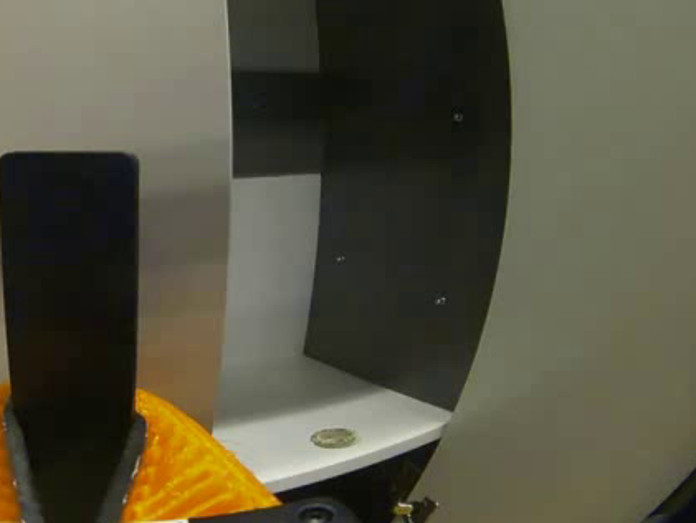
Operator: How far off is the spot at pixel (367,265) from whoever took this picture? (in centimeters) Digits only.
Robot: 52.4
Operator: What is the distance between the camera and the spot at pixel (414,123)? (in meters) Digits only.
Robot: 0.436
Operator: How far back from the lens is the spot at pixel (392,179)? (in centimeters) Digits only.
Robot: 47.3
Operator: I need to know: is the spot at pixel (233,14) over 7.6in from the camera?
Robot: yes
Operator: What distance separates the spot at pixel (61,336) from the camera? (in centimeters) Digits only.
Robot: 10.9
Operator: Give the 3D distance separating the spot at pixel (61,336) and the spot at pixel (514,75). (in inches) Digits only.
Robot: 12.3
